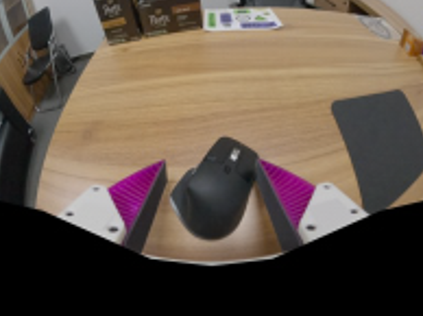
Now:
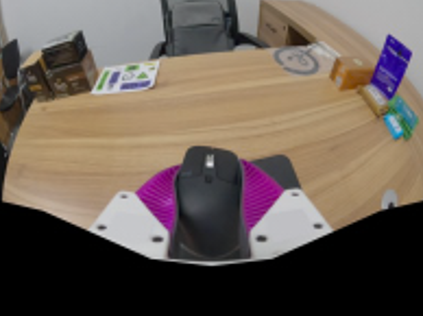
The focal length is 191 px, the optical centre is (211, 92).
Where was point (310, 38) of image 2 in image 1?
[372, 13]
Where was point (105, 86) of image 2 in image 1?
[219, 24]
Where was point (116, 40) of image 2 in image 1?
hidden
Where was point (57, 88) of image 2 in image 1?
[153, 22]
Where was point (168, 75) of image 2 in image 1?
[288, 20]
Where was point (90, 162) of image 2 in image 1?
[245, 96]
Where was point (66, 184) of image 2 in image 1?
[211, 131]
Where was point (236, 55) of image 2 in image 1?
[334, 14]
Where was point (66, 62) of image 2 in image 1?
out of view
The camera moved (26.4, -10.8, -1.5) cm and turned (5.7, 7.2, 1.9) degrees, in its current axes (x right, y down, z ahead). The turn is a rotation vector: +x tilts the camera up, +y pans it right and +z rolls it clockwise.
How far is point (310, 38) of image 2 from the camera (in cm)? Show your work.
Same point in image 1: (372, 13)
Lens distortion: too large to triangulate
Depth ≈ 78.2 cm
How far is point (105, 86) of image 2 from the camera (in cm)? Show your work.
Same point in image 1: (219, 24)
Lens distortion: too large to triangulate
Depth ≈ 49.7 cm
